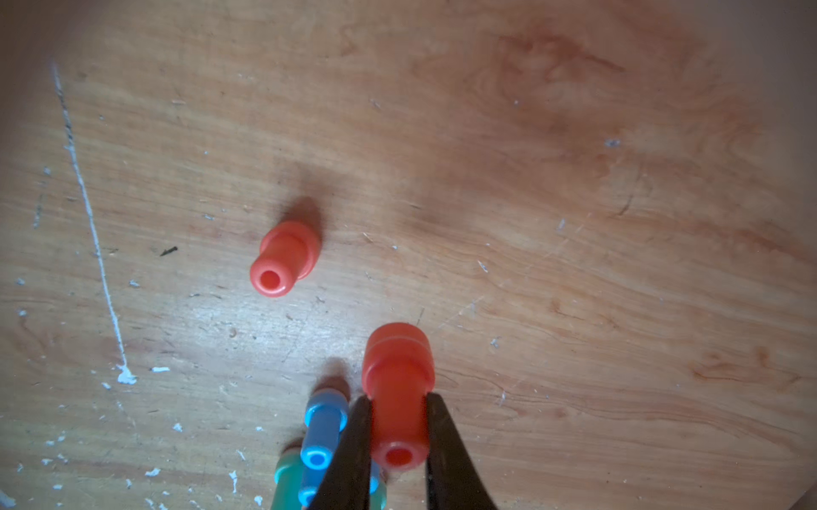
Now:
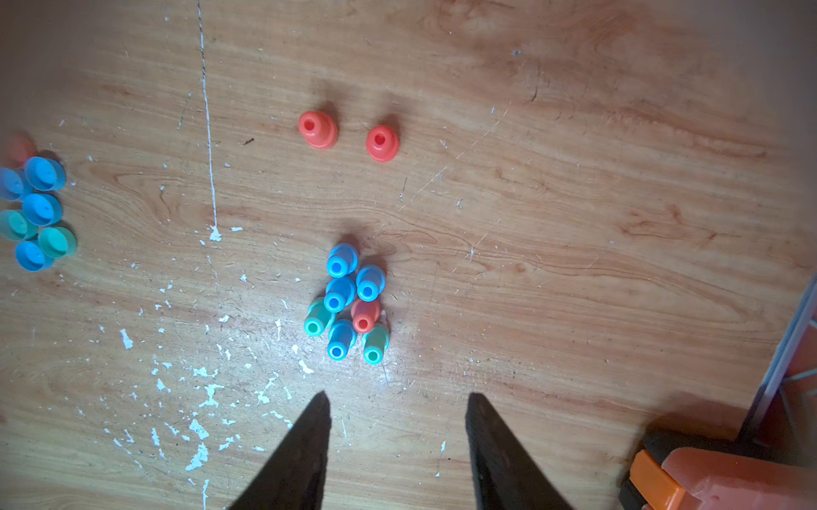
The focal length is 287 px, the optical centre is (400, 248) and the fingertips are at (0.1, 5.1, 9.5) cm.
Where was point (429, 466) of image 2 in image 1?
out of view
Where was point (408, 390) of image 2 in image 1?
out of view
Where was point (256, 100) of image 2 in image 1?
[176, 189]
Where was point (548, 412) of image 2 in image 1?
out of view
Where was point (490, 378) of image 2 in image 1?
out of view
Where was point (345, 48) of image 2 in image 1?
[335, 113]
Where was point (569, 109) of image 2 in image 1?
[668, 228]
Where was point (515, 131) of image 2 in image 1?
[588, 254]
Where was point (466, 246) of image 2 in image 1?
[496, 390]
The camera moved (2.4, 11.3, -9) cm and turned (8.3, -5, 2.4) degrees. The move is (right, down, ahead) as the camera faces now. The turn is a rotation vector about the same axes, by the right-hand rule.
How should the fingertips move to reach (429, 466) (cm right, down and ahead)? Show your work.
Match in image 1: out of view, so can't triangulate
Depth by eye ≈ 30.4 cm
Right of the camera ≈ 3.2 cm
Down from the camera ≈ 21.6 cm
Offset = (right, down, depth) − fingertips = (3.2, 21.6, 30.4) − (0.1, 5.1, 9.5) = (3.1, 16.5, 20.9) cm
If I closed now, would that point be between the fingertips? no
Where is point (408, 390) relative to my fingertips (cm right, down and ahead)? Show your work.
Match in image 1: out of view, so can't triangulate
Depth by eye ≈ 28.8 cm
Right of the camera ≈ 0.8 cm
Down from the camera ≈ 13.3 cm
Offset = (right, down, depth) − fingertips = (0.8, 13.3, 28.8) − (0.1, 5.1, 9.5) = (0.7, 8.2, 19.3) cm
If I closed now, would that point be between the fingertips? no
